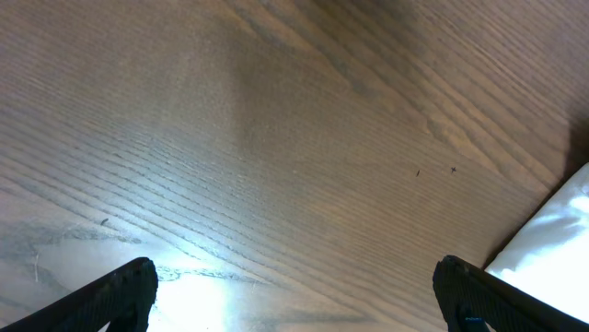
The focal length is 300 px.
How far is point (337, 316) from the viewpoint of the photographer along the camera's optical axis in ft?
0.92

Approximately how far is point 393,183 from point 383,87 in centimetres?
8.6

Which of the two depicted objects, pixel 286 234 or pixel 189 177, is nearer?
pixel 189 177

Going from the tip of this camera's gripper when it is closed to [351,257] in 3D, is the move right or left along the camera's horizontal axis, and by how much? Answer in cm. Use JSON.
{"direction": "right", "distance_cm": 5.1}

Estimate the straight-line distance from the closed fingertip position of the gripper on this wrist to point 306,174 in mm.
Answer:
161

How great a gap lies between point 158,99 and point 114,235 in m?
0.11

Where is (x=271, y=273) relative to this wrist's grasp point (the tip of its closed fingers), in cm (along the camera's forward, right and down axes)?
(16.4, -2.1, 5.8)

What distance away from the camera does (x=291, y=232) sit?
0.26 metres

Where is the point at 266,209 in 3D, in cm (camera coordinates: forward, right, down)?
(25.0, -2.5, 3.6)

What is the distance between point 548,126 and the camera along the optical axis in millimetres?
302

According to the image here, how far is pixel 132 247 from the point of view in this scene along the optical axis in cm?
23.2

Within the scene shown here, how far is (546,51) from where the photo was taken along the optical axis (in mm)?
288

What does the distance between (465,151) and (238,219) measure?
0.22 metres

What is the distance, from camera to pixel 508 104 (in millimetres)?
288

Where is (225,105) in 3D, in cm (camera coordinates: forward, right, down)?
(23.2, -5.5, -4.7)

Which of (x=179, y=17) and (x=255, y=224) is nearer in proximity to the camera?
(x=179, y=17)

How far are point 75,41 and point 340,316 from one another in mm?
308

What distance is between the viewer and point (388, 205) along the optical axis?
0.899 feet

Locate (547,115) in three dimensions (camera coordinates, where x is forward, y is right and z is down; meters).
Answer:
(0.299, 0.253, -0.052)

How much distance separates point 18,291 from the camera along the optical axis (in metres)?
0.22

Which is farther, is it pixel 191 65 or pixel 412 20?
pixel 412 20

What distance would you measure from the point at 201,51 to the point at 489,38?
0.840ft

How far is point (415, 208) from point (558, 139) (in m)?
0.17

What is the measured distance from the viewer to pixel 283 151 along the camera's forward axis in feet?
0.81

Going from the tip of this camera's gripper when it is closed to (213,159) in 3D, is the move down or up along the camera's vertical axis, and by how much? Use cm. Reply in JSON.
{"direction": "up", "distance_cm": 4.0}
